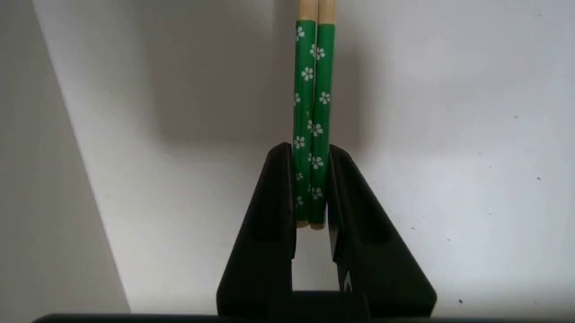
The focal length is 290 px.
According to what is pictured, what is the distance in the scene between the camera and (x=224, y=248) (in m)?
0.170

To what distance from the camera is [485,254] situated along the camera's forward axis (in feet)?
0.568

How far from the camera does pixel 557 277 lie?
0.591 feet

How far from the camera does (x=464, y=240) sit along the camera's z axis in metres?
0.168

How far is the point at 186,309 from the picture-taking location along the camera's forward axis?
183mm
